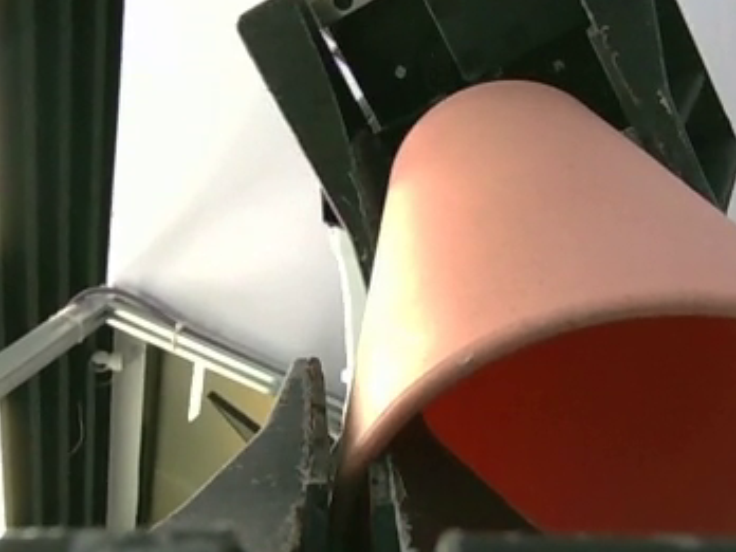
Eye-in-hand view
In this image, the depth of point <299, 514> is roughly 3.1 in.
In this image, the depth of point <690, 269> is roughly 3.8 in.
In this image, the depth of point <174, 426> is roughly 139.2 in.
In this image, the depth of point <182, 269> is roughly 38.9 in.
